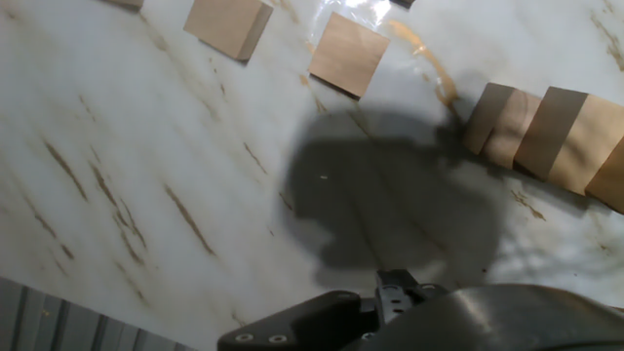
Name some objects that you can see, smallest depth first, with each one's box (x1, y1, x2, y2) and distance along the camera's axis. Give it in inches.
wooden block: [515, 87, 624, 194], 11.1 in
wooden block: [462, 83, 540, 169], 13.3 in
wooden block: [184, 0, 273, 60], 13.6 in
wooden block: [309, 13, 389, 98], 13.7 in

